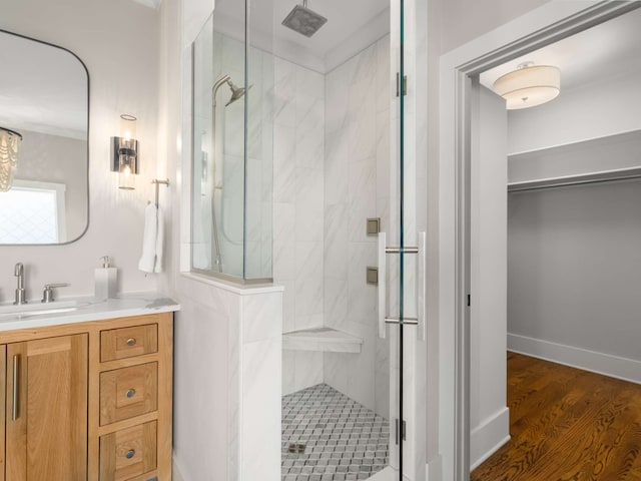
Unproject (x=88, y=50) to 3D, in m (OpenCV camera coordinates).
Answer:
(-1.40, -1.14, 1.93)

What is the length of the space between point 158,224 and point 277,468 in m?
1.42

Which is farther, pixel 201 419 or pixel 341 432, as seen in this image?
pixel 341 432

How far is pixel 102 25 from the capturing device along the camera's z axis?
1979mm

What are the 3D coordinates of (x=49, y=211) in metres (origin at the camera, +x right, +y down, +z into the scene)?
(-1.53, -0.16, 1.81)

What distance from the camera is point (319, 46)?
99.7 inches

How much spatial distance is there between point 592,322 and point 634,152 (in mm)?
1675

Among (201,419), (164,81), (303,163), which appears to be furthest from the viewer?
(303,163)

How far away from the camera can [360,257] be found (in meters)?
2.37

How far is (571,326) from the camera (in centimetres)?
334

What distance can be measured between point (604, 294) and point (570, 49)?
2.32 metres

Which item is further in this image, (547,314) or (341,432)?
(547,314)

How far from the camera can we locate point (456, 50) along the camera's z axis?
1482 millimetres

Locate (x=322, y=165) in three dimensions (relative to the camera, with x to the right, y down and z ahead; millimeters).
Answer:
(13, -631, 2711)

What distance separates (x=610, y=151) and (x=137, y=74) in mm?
3651

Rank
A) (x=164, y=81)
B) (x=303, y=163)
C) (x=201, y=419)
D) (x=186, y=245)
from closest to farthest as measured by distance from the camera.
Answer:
(x=201, y=419) → (x=186, y=245) → (x=164, y=81) → (x=303, y=163)

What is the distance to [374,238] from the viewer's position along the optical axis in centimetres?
226

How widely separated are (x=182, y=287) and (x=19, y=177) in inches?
42.7

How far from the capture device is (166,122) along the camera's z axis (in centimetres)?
194

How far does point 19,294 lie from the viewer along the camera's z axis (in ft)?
5.43

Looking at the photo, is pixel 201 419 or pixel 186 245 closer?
pixel 201 419

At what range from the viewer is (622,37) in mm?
2061

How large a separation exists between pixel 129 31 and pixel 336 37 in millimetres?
1408
